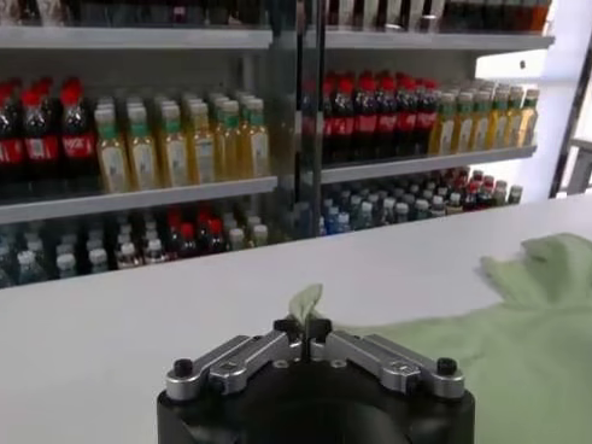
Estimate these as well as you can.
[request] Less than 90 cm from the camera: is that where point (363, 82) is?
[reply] no
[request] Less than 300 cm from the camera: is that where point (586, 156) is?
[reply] yes
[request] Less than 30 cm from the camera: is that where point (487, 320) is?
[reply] no
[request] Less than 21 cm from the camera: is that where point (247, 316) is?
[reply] no
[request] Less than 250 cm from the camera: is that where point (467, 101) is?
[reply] yes
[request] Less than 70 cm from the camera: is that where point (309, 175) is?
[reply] no
